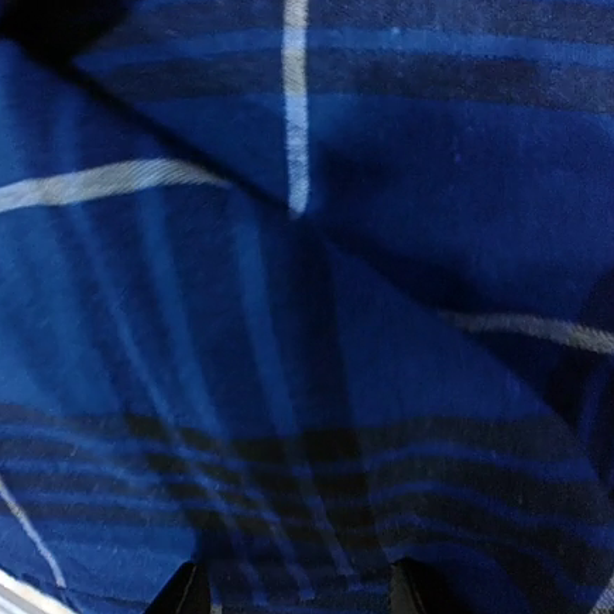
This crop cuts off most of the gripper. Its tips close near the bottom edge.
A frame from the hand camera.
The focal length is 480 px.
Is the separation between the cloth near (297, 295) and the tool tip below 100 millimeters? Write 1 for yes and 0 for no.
1

